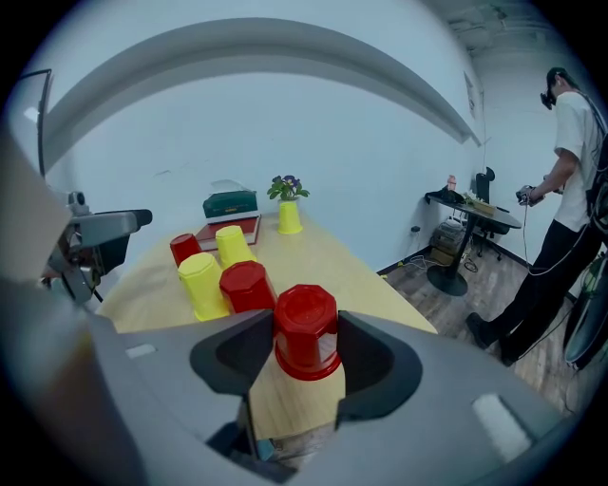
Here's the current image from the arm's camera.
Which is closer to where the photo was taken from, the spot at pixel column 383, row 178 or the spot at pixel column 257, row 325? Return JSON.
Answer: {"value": "spot at pixel column 257, row 325"}
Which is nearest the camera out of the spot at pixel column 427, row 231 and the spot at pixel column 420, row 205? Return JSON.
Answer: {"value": "spot at pixel column 420, row 205"}
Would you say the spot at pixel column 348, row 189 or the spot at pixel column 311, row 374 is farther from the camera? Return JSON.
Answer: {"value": "spot at pixel column 348, row 189"}
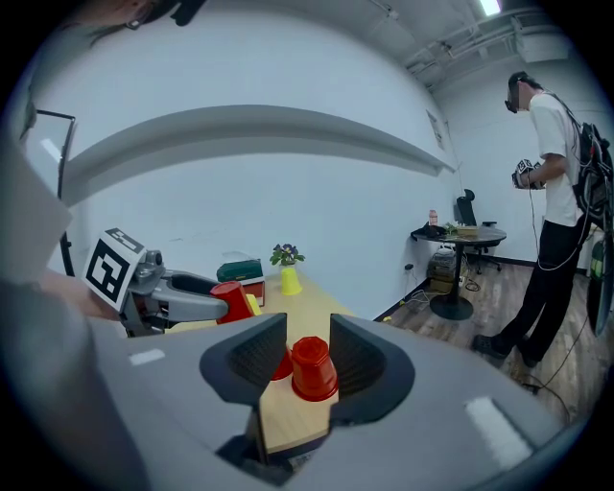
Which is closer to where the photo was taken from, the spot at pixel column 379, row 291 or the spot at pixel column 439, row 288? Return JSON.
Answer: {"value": "spot at pixel column 379, row 291"}
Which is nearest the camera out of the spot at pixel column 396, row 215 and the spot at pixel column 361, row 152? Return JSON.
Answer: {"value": "spot at pixel column 361, row 152"}
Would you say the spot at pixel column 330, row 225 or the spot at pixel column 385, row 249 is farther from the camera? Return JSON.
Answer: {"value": "spot at pixel column 385, row 249"}
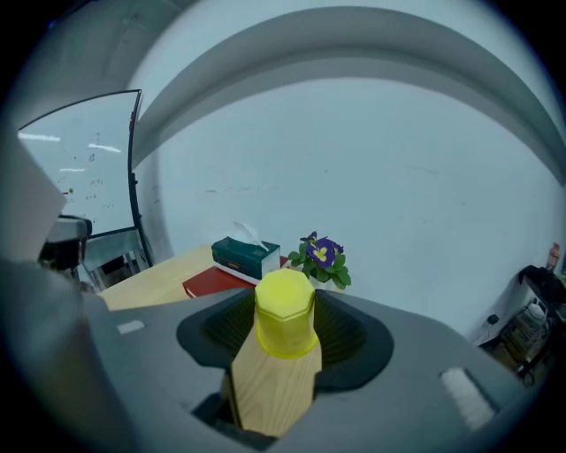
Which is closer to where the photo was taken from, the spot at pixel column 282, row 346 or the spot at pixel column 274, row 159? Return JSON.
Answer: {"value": "spot at pixel column 282, row 346"}
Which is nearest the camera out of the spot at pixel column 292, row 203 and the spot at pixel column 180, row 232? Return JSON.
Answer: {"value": "spot at pixel column 292, row 203"}
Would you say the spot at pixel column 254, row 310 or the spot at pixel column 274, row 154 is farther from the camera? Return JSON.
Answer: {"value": "spot at pixel column 274, row 154"}
